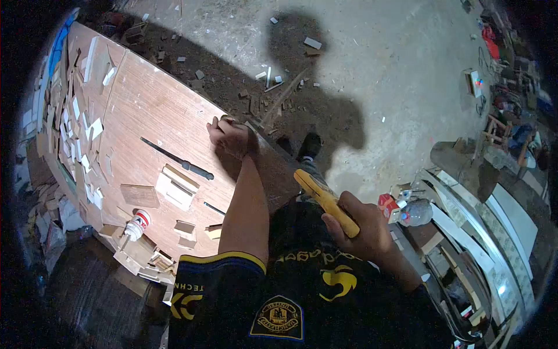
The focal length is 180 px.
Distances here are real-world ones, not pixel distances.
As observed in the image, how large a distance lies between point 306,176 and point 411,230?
2.05 meters

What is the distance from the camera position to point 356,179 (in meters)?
1.46

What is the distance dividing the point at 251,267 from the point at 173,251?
704 mm

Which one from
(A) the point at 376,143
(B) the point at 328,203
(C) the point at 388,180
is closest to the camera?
(B) the point at 328,203

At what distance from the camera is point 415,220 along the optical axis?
1453 millimetres

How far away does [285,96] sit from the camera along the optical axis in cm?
110.4

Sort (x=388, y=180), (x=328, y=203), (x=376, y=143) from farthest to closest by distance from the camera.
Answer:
1. (x=388, y=180)
2. (x=376, y=143)
3. (x=328, y=203)

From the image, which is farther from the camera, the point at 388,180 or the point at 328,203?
the point at 388,180

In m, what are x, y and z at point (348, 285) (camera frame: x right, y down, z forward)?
(0.090, 0.158, 0.227)

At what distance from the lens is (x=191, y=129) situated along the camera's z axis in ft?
1.49

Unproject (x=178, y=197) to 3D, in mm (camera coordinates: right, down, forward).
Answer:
(-363, 56, 504)

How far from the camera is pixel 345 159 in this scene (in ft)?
4.54

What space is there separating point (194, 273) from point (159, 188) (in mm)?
436

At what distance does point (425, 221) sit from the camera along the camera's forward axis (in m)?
1.49

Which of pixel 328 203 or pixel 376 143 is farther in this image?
pixel 376 143

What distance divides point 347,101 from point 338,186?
0.69 meters

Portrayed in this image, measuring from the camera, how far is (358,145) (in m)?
1.33

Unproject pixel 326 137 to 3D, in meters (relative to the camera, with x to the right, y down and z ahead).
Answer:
(0.277, -0.319, 1.279)

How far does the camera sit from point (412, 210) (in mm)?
1546

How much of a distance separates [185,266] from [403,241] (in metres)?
2.05

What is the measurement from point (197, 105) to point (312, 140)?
955 mm

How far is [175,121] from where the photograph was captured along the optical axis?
436 millimetres
